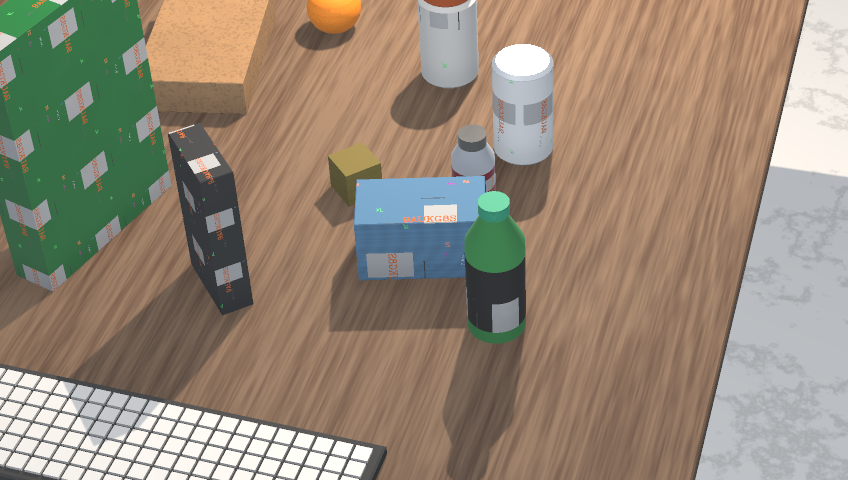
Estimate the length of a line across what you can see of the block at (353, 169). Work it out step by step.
Actual size ≈ 5.8 cm
Edges: (332, 187), (372, 154)
Apparent size = √((372 - 332)² + (187 - 154)²) = 52 px
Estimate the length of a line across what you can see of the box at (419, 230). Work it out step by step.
Actual size ≈ 10.2 cm
Edges: (418, 178), (421, 278)
Apparent size = √((421 - 418)² + (278 - 178)²) = 100 px
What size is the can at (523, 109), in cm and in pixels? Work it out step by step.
Actual size ≈ 13.2 cm
Edges: (523, 44), (523, 164)
Apparent size = 164 - 44 = 120 px
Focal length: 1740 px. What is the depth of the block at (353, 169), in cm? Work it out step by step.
Depth = focal length · actual size / apparent size = 1740 · 5.8 / 52 = 194.1 cm
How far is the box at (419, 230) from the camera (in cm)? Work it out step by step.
Depth = focal length · actual size / apparent size = 1740 · 10.2 / 100 = 177.5 cm
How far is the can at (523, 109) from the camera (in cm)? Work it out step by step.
Depth = focal length · actual size / apparent size = 1740 · 13.2 / 120 = 191.4 cm
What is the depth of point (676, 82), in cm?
202.3
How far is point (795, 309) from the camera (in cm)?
259.1
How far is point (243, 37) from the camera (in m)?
2.05
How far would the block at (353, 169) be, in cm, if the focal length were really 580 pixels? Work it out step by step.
Depth = focal length · actual size / apparent size = 580 · 5.8 / 52 = 64.7 cm
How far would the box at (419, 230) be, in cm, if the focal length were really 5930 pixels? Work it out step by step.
Depth = focal length · actual size / apparent size = 5930 · 10.2 / 100 = 604.9 cm
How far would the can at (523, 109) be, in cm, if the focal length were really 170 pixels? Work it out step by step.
Depth = focal length · actual size / apparent size = 170 · 13.2 / 120 = 18.7 cm
